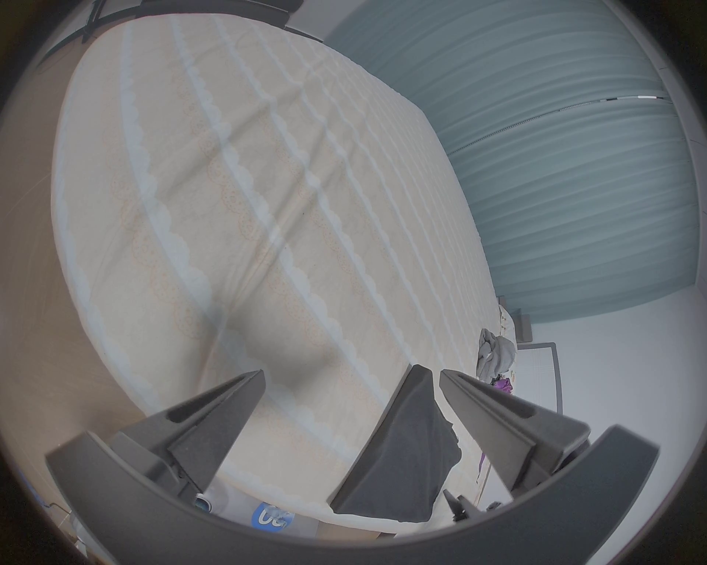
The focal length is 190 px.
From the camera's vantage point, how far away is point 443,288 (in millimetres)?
400

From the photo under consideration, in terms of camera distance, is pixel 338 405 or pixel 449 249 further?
pixel 449 249

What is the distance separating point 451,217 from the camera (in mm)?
592

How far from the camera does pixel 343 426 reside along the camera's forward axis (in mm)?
164

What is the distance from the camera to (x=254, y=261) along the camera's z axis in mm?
140

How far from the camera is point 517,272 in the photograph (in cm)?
132.3

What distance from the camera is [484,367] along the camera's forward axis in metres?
0.53

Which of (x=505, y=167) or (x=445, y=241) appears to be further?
(x=505, y=167)

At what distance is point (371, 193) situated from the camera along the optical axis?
270 mm

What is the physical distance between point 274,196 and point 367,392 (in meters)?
0.22

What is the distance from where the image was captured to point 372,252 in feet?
0.80

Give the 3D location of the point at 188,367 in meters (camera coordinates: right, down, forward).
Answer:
(-0.106, 0.055, 0.093)

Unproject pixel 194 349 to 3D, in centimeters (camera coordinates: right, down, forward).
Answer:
(-10.3, 4.3, 9.8)

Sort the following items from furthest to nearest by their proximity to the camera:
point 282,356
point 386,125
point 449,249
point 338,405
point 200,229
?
point 449,249, point 386,125, point 338,405, point 282,356, point 200,229

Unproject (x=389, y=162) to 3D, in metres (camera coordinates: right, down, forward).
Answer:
(0.070, -0.236, 0.335)

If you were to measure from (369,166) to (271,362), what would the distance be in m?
0.30

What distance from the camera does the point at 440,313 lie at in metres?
0.37

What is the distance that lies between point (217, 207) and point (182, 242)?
3.9 centimetres

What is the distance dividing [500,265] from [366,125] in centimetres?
164.5

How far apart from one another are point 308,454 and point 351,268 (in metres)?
0.19

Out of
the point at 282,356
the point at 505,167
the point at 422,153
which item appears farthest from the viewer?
the point at 505,167

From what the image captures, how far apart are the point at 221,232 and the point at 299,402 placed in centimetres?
14.9
